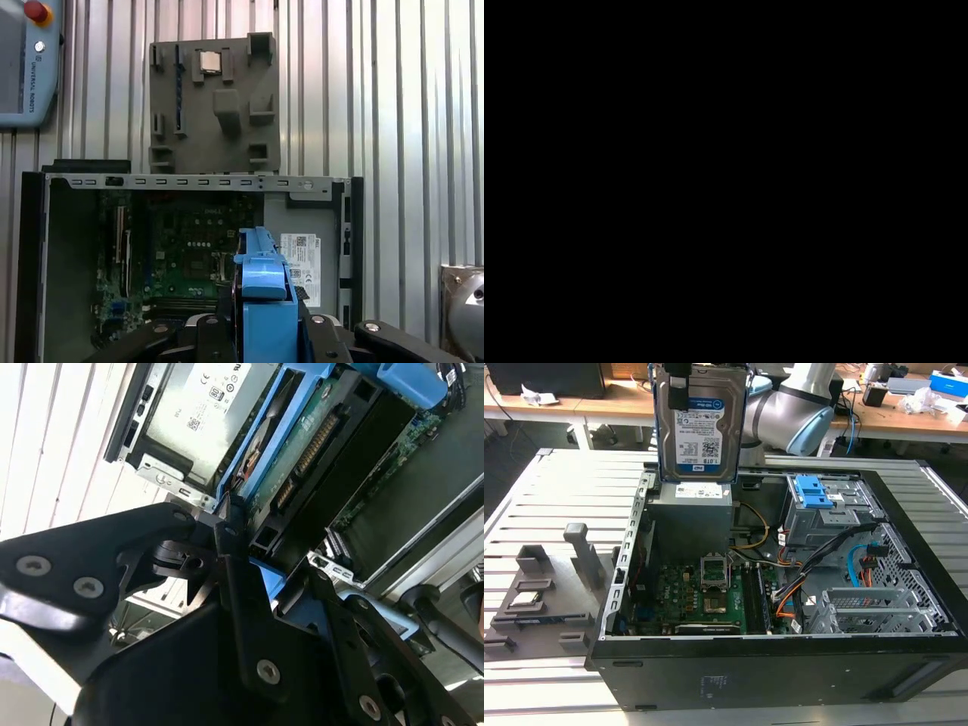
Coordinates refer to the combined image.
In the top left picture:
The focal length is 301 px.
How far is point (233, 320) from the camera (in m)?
0.123
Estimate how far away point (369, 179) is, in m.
0.483
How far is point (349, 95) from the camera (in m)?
0.489
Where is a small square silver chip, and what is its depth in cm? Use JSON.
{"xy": [209, 63], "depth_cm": 47.6}
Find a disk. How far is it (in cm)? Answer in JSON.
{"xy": [263, 290], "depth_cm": 12.0}
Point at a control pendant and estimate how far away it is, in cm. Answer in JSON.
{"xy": [23, 69], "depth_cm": 46.9}
